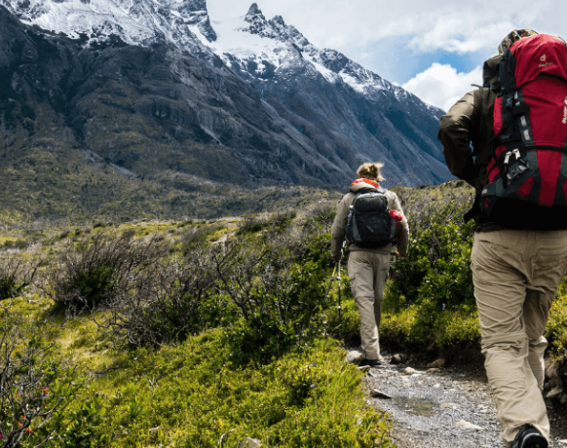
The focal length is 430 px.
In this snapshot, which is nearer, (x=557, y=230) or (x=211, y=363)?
(x=557, y=230)

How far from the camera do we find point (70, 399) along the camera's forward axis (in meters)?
2.69

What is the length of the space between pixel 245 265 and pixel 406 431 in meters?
5.38

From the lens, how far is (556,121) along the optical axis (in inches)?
100

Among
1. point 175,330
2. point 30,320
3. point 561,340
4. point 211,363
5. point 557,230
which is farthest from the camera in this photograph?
point 30,320

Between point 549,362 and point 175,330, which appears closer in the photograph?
point 549,362

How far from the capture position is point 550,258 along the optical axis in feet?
8.79

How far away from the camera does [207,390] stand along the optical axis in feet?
14.7

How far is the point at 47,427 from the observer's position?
2.64 m

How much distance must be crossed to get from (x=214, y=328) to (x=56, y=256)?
1552 cm

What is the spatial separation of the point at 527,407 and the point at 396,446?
0.89m

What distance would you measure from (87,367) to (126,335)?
0.85m

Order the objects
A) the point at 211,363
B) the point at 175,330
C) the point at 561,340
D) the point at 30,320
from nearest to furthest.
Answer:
the point at 561,340 → the point at 211,363 → the point at 175,330 → the point at 30,320

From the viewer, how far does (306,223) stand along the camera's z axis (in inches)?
540

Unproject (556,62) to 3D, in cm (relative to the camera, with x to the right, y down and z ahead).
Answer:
(159, -93, 262)

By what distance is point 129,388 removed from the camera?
13.2 feet

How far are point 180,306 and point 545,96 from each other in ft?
20.4

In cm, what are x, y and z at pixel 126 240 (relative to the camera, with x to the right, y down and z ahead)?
(-413, 44, 1126)

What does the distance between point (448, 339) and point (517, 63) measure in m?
3.49

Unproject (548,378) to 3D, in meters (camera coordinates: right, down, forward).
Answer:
(2.37, 1.39, 3.90)

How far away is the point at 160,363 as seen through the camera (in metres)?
5.82

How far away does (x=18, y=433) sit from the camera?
234cm

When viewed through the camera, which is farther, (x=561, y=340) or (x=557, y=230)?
(x=561, y=340)
